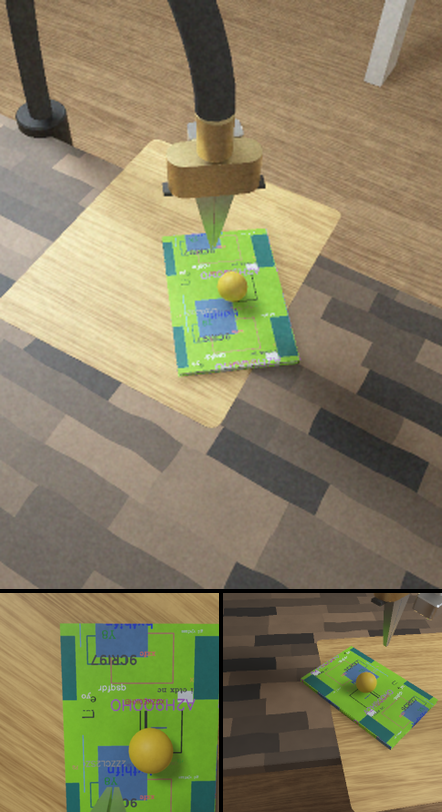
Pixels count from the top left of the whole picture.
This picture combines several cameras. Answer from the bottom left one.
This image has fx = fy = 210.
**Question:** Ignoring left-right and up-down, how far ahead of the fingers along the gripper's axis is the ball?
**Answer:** 6.3 cm

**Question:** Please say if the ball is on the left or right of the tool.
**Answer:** Right

